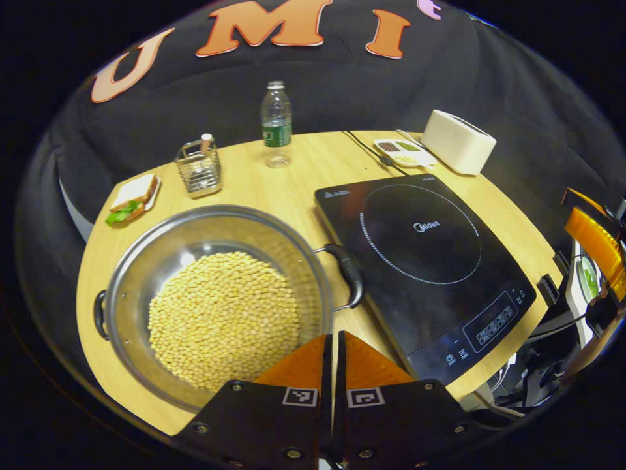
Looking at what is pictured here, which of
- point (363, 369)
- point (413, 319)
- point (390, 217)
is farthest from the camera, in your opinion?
point (390, 217)

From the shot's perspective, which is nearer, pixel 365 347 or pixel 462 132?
pixel 365 347

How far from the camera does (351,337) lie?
0.119 meters

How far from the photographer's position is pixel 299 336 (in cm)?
19.9

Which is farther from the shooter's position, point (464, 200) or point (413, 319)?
point (464, 200)

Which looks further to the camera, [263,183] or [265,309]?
[263,183]

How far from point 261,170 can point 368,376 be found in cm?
44.1

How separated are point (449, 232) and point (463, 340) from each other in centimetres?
16.9

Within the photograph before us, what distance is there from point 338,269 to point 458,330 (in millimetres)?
172

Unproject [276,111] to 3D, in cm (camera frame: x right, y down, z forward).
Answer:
(-7.6, -27.1, 33.0)

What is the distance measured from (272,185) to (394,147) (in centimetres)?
35.3

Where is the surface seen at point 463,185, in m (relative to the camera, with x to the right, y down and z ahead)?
(0.380, -0.145, 0.411)

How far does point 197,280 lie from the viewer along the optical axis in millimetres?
241

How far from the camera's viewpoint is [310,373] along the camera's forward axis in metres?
0.080

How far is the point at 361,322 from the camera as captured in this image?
217mm

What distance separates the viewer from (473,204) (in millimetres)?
366

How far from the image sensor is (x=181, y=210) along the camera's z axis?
1.120 feet

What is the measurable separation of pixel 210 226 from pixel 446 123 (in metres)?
0.614

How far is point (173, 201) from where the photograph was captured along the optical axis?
0.361m

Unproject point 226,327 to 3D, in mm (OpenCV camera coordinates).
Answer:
(-102, 120, 203)

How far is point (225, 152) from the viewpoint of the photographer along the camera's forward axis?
48.6cm

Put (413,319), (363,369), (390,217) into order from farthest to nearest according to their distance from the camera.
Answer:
(390,217) > (413,319) > (363,369)

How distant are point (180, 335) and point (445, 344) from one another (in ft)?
0.987
